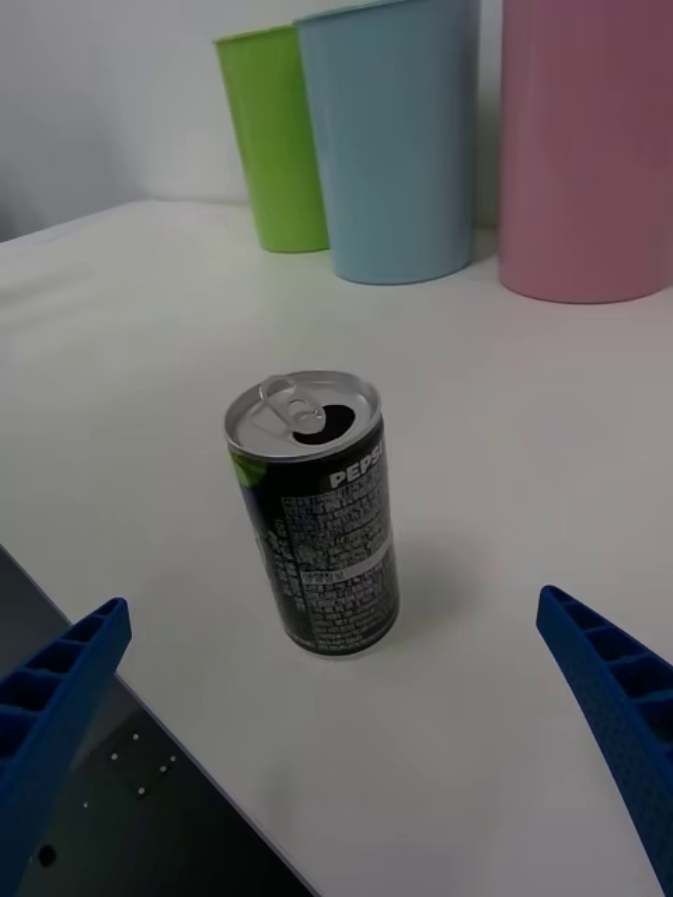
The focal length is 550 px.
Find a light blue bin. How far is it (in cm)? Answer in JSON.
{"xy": [393, 110], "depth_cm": 44.8}
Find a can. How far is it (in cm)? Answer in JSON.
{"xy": [311, 471], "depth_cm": 16.3}
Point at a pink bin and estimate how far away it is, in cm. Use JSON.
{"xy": [588, 132], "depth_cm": 37.7}
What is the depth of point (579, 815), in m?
0.16
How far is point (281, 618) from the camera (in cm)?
22.6
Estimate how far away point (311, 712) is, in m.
0.20
